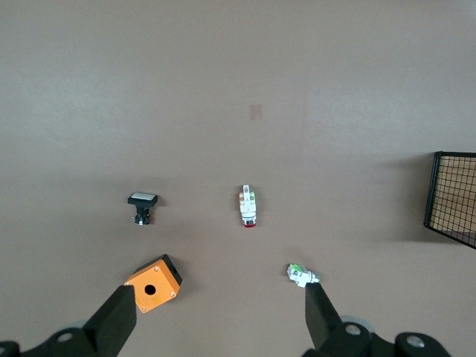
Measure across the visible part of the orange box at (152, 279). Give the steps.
True span ≈ 8.0 cm
Endpoints: (144, 265), (165, 301)
Apparent span = sqrt((165 - 144)^2 + (301 - 265)^2) = 42 px
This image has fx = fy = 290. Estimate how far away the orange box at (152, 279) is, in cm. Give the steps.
Depth = focal length * true span / apparent span = 290 * 8.0 / 42 = 55.2 cm
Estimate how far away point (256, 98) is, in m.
0.56
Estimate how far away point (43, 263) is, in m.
0.61
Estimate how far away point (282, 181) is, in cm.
58.1
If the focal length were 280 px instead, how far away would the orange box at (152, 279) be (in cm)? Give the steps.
Depth = focal length * true span / apparent span = 280 * 8.0 / 42 = 53.3 cm
